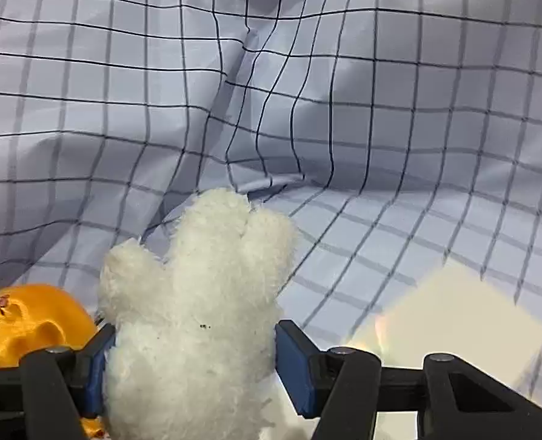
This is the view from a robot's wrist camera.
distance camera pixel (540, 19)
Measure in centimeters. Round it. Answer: 28 cm
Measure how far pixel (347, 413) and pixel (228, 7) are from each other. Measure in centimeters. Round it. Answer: 43 cm
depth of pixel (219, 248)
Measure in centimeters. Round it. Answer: 14 cm
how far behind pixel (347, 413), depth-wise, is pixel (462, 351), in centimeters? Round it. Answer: 16 cm
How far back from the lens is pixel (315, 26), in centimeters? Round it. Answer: 37 cm
